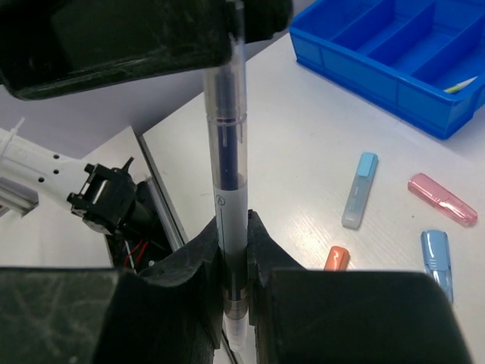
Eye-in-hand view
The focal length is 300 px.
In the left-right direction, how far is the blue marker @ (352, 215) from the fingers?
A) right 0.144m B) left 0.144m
A)
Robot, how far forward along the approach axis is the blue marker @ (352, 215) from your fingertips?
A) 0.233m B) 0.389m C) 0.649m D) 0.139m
D)
